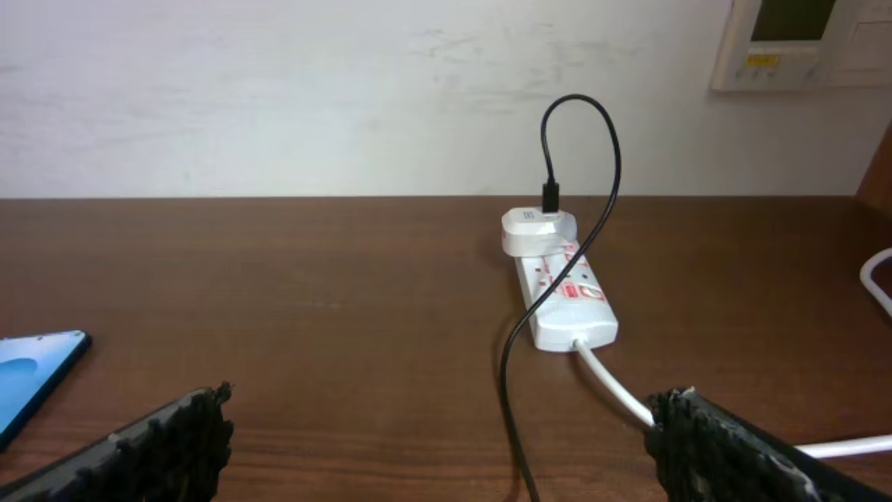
How far ahead, along the approach direction, is the phone near (38, 357) from the gripper fingers?
=> 20.0 cm.
how far left-right is the phone near (38, 357) relative to the hand
=> 30.6 cm left.
